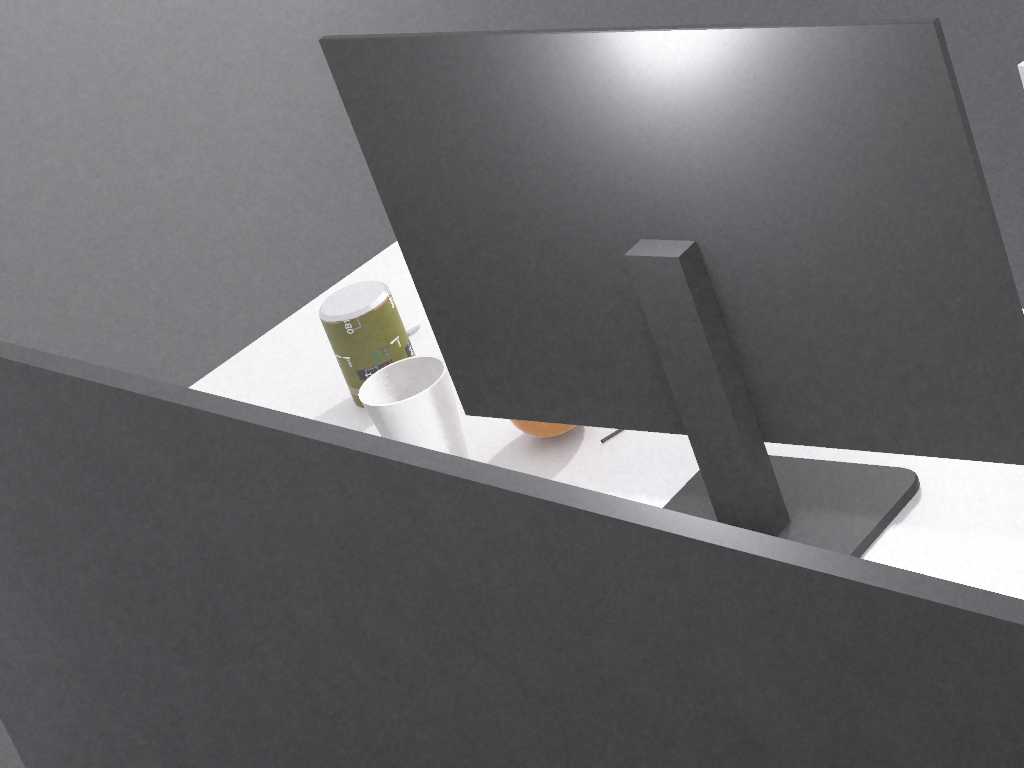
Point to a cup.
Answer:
(416, 404)

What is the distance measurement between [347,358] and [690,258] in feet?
2.079

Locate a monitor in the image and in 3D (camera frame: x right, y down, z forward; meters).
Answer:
(707, 248), at (0.154, -0.107, 2.271)

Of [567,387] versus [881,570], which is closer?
[881,570]

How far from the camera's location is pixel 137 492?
7.884ft

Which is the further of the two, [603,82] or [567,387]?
[567,387]

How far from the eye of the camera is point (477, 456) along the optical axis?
269.5 centimetres

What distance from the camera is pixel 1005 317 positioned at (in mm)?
2123

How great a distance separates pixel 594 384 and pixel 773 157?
0.346m

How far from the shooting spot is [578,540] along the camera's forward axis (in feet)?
6.320

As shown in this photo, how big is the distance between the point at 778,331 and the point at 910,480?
20.2 centimetres

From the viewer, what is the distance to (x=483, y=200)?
240.0 cm

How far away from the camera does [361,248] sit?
4.948 metres

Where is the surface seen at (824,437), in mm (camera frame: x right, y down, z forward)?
(250, 43, 2312)

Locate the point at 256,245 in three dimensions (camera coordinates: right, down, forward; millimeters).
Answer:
(-453, -245, 5115)

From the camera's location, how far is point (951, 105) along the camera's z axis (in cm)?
204.2

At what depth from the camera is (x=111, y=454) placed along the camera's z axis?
239.9 centimetres

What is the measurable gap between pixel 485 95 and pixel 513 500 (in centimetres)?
48.2

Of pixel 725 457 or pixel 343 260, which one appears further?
pixel 343 260
